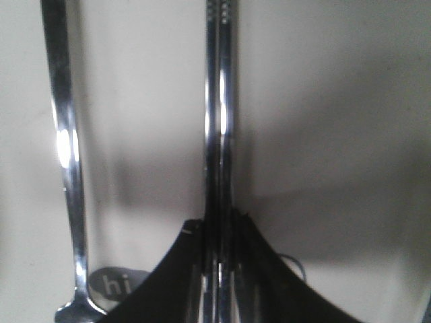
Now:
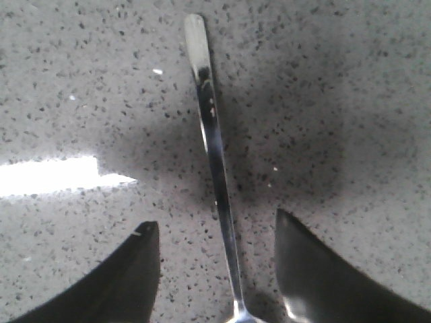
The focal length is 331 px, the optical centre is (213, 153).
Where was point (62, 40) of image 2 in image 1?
out of view
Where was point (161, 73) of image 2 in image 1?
out of view
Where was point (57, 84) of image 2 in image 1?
out of view
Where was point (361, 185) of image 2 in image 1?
out of view
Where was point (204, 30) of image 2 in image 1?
out of view
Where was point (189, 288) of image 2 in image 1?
out of view
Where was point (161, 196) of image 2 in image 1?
out of view
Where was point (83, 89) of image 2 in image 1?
out of view
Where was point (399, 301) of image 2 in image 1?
on the gripper
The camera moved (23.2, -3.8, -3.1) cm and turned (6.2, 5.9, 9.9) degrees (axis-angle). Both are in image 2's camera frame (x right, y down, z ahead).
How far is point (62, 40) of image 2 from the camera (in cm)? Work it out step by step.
Match in image 1: out of view, so can't triangulate
Depth by eye ≈ 13.9 cm
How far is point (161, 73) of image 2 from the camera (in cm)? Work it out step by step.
Match in image 1: out of view, so can't triangulate
Depth by eye ≈ 14.5 cm
